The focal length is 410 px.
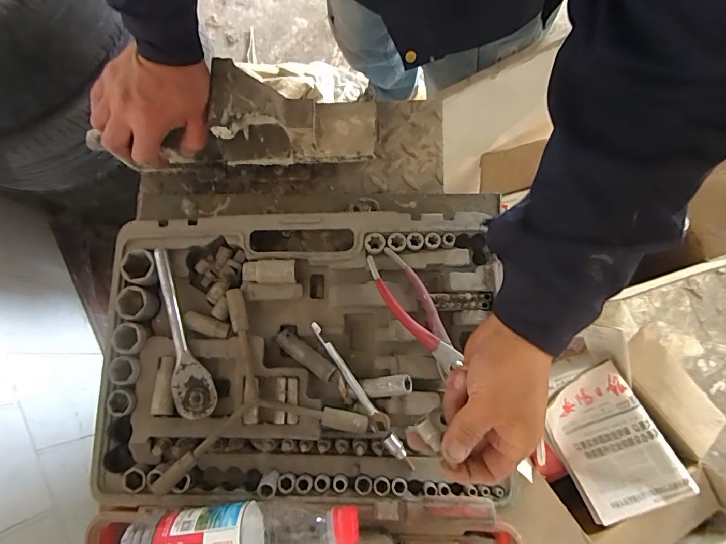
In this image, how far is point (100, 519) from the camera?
1.450ft

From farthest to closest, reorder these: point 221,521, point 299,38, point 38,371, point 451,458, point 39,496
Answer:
point 299,38 → point 38,371 → point 39,496 → point 221,521 → point 451,458

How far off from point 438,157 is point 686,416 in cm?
80.7

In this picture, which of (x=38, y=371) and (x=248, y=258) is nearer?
(x=248, y=258)

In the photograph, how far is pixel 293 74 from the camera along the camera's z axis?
52.73 inches

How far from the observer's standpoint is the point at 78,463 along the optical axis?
0.799 meters

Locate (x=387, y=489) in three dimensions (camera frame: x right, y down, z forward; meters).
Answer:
(0.025, 0.229, 0.436)

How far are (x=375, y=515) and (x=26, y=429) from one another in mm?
706

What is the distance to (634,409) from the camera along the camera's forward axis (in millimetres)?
863

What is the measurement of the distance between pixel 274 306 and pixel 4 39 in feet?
1.853

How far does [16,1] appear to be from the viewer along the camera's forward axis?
0.560m

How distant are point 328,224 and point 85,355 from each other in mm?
919

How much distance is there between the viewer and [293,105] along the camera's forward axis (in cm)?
48.5

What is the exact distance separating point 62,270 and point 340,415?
1.053m

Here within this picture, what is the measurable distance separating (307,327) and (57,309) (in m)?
0.887

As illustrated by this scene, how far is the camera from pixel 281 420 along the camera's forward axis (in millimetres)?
457

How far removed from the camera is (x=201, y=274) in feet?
1.705

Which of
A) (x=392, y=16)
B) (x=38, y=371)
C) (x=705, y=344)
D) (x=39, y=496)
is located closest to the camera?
(x=392, y=16)

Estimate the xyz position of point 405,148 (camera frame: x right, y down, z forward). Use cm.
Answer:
(5.7, -16.8, 56.5)

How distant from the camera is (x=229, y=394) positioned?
474 millimetres

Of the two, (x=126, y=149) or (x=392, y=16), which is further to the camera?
(x=392, y=16)

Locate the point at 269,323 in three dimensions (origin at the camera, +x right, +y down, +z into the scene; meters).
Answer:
(-0.114, 0.063, 0.493)

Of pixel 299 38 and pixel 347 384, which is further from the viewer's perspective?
pixel 299 38
